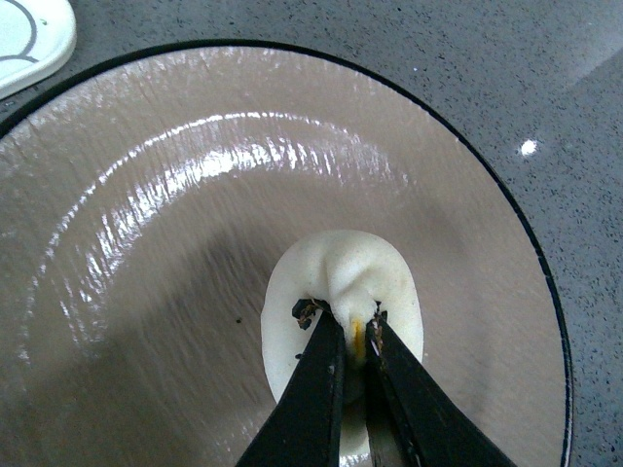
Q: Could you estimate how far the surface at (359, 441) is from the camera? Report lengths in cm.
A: I'd estimate 8.7 cm.
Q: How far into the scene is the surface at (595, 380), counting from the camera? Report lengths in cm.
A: Depth: 20.3 cm.
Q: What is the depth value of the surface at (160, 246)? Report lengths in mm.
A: The surface at (160, 246) sits about 145 mm away.
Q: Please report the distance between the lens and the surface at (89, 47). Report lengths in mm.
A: The surface at (89, 47) sits about 191 mm away.
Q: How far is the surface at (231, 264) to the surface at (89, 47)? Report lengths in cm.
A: About 13.7 cm, straight-line.
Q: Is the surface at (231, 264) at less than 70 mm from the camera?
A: no
